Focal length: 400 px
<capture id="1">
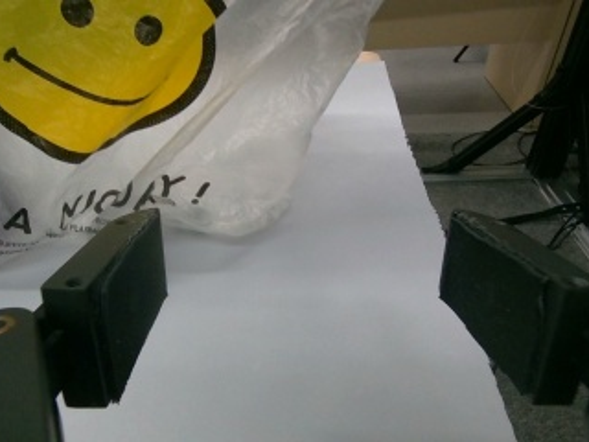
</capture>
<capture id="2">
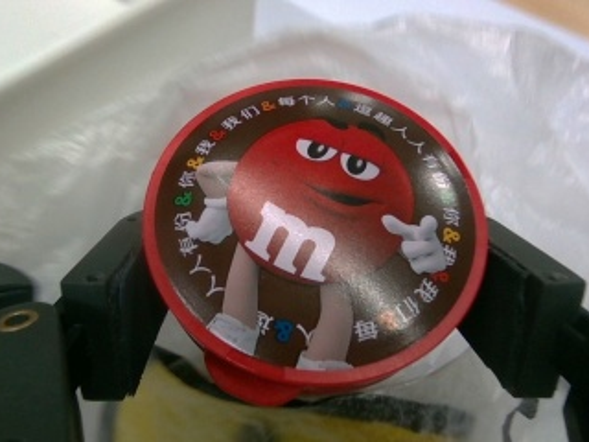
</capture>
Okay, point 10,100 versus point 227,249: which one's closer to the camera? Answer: point 227,249
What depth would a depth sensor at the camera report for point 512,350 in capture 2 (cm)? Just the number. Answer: 7.6
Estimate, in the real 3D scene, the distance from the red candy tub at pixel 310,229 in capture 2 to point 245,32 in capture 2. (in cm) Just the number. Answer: 20.1
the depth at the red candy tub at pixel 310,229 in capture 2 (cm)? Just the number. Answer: 7.5
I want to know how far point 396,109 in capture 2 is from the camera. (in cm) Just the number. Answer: 8.9
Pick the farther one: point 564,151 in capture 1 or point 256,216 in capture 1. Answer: point 564,151 in capture 1
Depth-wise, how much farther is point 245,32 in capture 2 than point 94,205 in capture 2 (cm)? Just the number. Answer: 6.2
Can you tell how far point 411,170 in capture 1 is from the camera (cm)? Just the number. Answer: 24.3
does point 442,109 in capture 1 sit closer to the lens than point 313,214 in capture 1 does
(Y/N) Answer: N
